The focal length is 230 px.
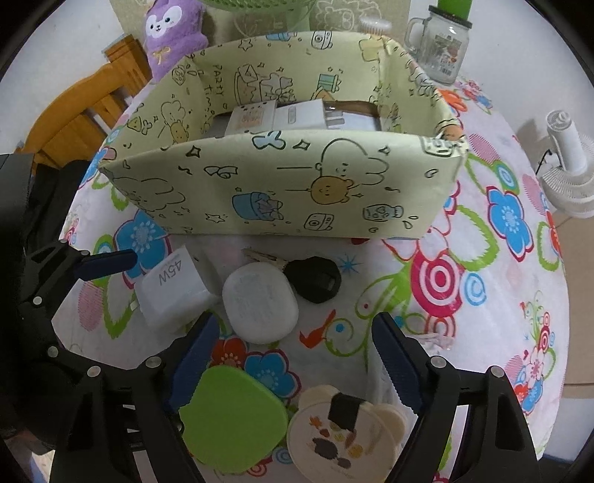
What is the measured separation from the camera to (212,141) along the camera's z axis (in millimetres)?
79

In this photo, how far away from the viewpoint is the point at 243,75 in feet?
0.523

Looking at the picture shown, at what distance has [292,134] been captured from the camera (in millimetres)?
75

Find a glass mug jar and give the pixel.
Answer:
(438, 44)

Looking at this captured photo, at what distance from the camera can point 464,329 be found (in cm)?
13.3

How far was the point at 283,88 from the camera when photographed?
17.6cm

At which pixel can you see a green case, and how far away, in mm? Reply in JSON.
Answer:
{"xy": [233, 420], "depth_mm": 122}

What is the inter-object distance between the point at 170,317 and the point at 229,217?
7.8 cm

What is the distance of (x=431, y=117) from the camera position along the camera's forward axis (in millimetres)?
91

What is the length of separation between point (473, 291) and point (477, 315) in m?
0.020

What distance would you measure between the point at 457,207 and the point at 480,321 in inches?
4.02

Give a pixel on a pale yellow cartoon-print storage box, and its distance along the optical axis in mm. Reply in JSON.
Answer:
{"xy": [281, 193], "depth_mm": 108}

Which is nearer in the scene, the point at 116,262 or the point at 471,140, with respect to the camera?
the point at 116,262

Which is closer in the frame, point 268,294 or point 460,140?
point 460,140

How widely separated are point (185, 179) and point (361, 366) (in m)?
0.152

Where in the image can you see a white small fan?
(568, 163)

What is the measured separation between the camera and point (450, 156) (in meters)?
0.070

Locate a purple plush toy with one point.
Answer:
[174, 33]

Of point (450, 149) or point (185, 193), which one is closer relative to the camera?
point (450, 149)

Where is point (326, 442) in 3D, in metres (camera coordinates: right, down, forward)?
(0.019, 0.112, 0.101)

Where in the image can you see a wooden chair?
(85, 108)

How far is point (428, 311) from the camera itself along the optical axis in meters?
0.142

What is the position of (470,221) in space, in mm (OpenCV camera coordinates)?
(158, -30, 160)
